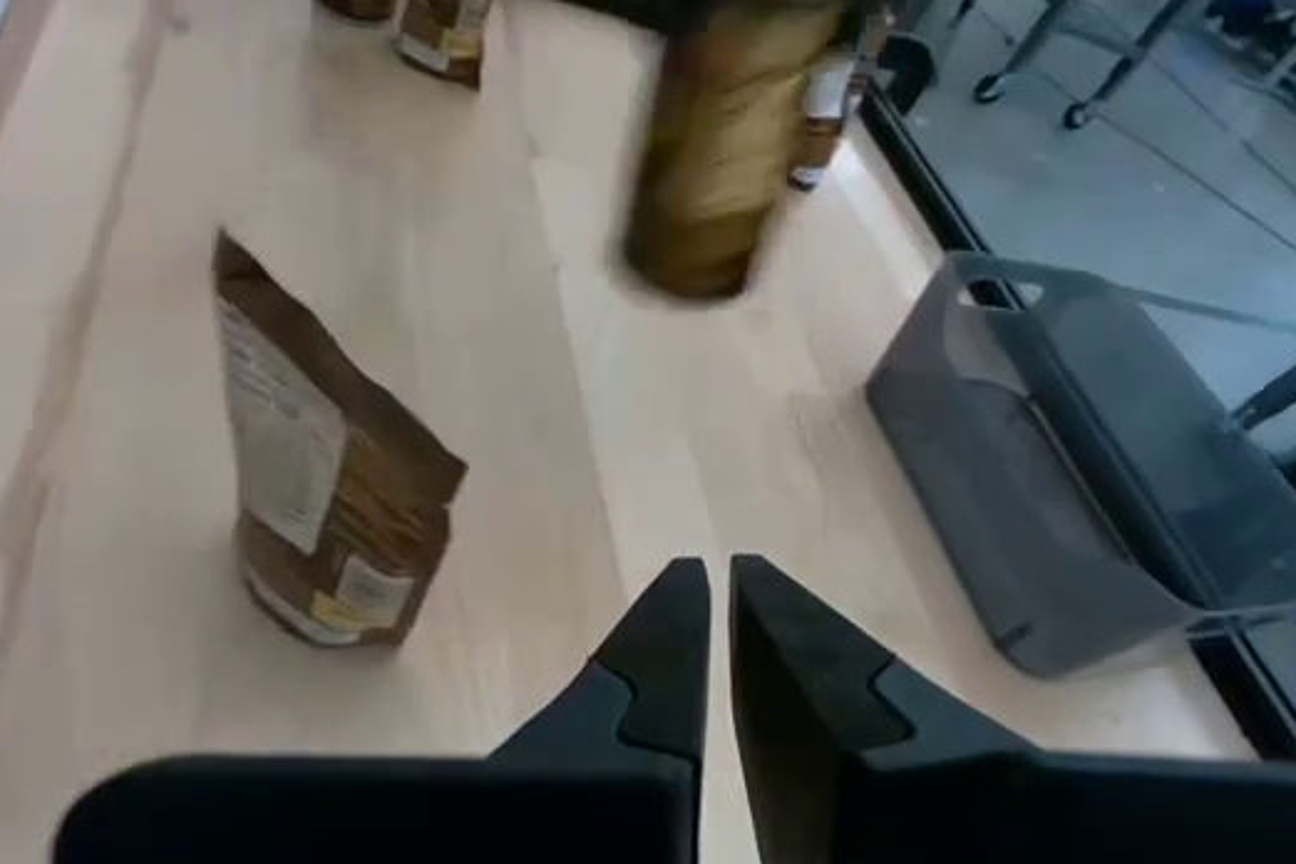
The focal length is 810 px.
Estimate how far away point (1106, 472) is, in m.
0.44
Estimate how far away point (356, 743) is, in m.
0.24
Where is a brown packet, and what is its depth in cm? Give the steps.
Location: (438, 33)
Opposite edges: (401, 28), (482, 40)
Apparent size = sqrt((482 - 401)^2 + (40 - 28)^2) = 82 px
Physical size: about 4.6 cm
Depth = focal length * physical size / apparent size = 810 * 4.6 / 82 = 45.4 cm
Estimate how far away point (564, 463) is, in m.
0.33
